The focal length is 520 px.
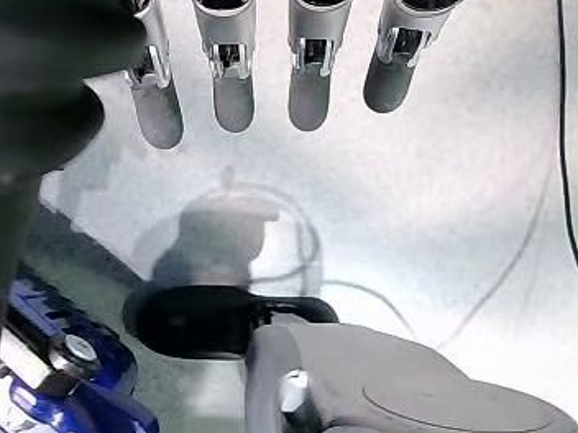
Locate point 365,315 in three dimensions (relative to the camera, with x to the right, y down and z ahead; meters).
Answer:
(0.080, 0.106, 0.550)

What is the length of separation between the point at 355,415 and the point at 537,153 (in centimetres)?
46.3

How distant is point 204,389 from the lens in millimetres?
507

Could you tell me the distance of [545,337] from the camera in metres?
0.562

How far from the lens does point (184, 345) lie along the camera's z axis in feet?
1.528

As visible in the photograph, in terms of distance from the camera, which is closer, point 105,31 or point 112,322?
point 105,31

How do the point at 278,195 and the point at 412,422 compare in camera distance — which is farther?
the point at 278,195

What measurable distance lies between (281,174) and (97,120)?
0.494 meters

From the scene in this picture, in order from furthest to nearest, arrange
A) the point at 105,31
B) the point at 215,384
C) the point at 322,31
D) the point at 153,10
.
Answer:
the point at 215,384, the point at 322,31, the point at 153,10, the point at 105,31

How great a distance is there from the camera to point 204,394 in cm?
50.7

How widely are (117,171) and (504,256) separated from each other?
0.416m

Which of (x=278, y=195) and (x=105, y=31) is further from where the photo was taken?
(x=278, y=195)

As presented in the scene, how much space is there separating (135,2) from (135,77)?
0.256ft

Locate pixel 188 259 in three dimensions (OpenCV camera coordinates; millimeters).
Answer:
(-106, 46, 536)

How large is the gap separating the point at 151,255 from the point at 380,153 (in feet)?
0.861

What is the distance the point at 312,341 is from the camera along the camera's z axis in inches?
11.91

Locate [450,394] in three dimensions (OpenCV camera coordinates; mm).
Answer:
(67, 74, 216)

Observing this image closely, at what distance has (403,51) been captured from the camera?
15.8cm

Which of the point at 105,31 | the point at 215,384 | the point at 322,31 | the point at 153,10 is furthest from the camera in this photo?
the point at 215,384

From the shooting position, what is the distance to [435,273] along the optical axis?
0.556 m

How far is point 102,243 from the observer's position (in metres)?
0.526

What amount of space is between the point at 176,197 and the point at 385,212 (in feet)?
0.724

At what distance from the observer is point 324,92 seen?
0.622ft
